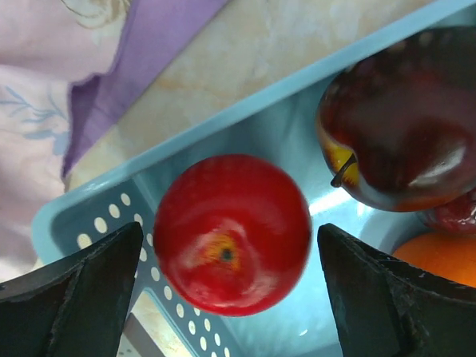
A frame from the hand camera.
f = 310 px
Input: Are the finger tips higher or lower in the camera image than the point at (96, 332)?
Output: higher
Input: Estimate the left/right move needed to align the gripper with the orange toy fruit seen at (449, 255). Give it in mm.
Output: right 115 millimeters
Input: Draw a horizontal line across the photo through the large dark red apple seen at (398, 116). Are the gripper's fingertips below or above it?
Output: below
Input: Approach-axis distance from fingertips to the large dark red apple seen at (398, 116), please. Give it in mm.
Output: 14 millimeters
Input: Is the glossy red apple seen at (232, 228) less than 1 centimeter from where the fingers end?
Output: no
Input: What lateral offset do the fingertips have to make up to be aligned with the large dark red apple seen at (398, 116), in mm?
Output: right 62 millimeters
